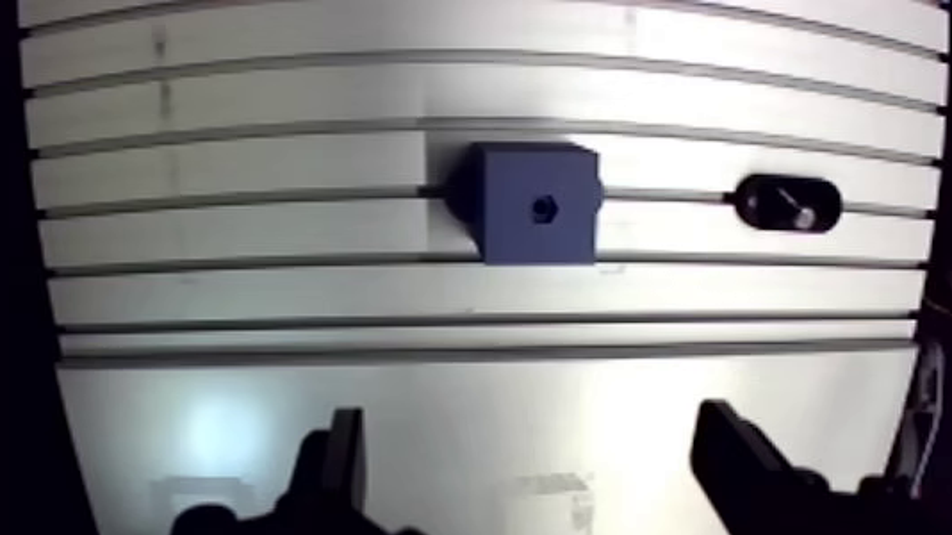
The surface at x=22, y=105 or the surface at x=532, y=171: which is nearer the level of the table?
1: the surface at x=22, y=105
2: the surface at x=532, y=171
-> 1
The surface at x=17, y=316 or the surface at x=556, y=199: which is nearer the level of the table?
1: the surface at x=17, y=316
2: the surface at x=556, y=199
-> 1
